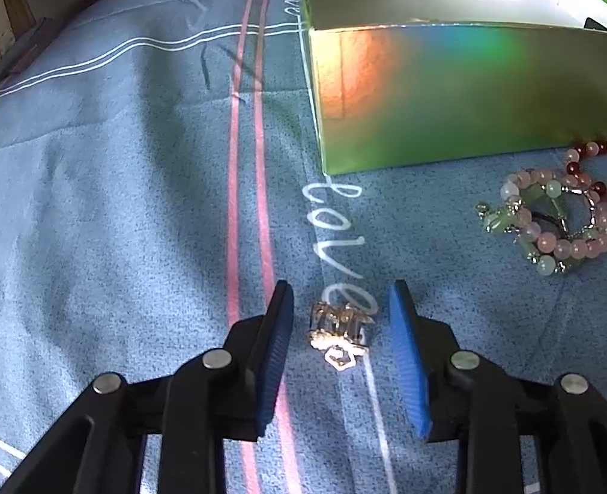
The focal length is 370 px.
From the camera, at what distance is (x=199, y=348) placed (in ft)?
0.434

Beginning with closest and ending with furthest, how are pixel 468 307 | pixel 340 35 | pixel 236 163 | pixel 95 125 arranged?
pixel 340 35 → pixel 468 307 → pixel 236 163 → pixel 95 125

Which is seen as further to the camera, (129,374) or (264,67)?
(264,67)

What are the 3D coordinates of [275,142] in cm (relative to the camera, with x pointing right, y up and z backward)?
(-1.5, 5.3, -18.4)

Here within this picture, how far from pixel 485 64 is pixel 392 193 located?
2.70 inches

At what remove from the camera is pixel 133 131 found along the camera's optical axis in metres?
0.203

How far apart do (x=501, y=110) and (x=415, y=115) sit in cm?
4.1

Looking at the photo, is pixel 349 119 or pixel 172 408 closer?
pixel 172 408

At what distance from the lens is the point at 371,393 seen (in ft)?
0.387

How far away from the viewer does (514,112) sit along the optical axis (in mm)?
135

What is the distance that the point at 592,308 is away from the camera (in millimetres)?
116

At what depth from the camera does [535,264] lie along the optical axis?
130 mm

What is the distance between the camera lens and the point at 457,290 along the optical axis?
0.132 m

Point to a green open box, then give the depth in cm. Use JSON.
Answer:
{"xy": [505, 91], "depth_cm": 12.5}

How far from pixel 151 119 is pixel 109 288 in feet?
0.368

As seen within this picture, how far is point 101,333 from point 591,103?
0.249 meters

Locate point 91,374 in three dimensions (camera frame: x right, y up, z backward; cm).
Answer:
(-8.8, -5.5, -12.9)

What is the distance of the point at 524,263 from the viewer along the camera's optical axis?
133 millimetres
